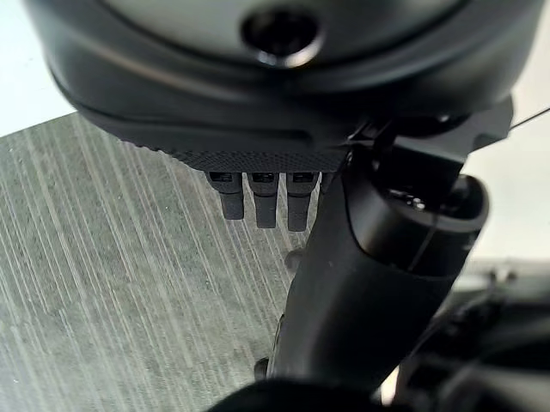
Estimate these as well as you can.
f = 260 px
Of the surface at x=97, y=164 and the surface at x=504, y=341, the lower depth value goes to the surface at x=504, y=341.
The estimated distance from the surface at x=49, y=307 to the surface at x=120, y=286 is 6 inches.
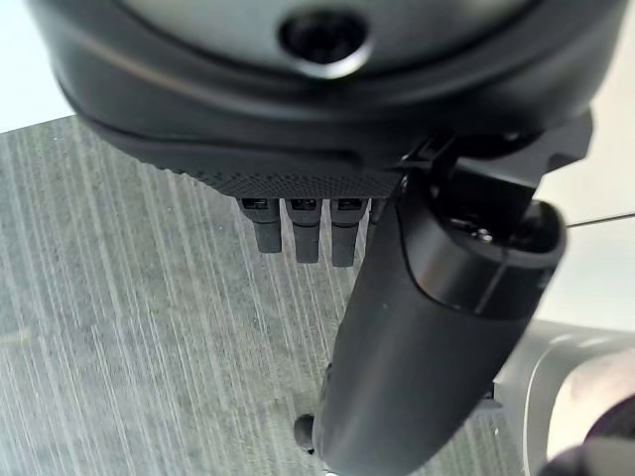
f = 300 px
Of the surface at x=400, y=191 and the surface at x=40, y=436, the lower depth value goes to the surface at x=400, y=191.
The estimated distance from the surface at x=400, y=191 to the surface at x=196, y=343 is 25 inches.
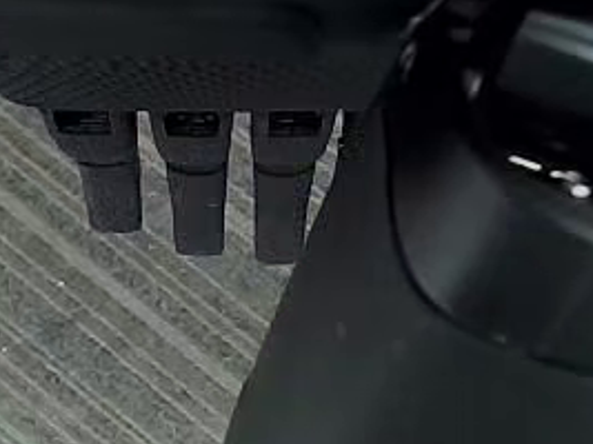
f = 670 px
Of the surface at x=429, y=378 and the surface at x=156, y=276, the lower depth value goes to the surface at x=429, y=378.
The estimated distance from the surface at x=114, y=27 to the surface at x=158, y=287 is 20 inches.
